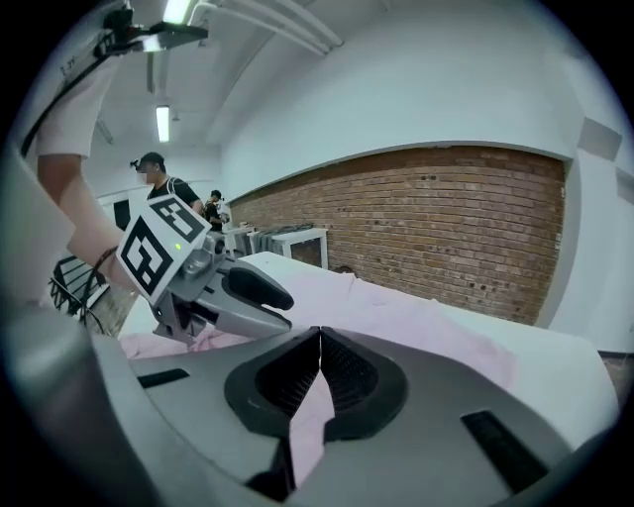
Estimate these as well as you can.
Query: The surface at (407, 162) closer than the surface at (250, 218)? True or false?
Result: True.
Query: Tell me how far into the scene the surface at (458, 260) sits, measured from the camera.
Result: 0.876 m.
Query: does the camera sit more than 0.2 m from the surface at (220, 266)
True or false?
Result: False.
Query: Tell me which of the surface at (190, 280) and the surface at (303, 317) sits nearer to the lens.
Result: The surface at (190, 280).
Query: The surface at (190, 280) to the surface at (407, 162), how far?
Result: 1.362 m.
